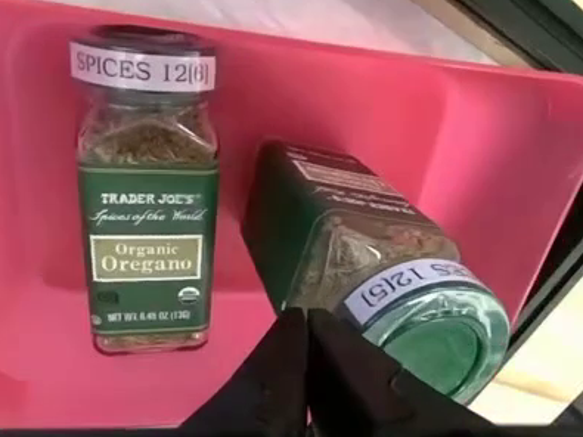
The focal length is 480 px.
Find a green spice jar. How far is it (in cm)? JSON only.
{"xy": [148, 179], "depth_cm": 14.3}
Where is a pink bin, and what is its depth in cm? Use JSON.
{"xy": [480, 135], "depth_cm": 20.5}
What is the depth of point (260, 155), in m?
0.190
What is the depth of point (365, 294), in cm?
11.6
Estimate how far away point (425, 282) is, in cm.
11.3
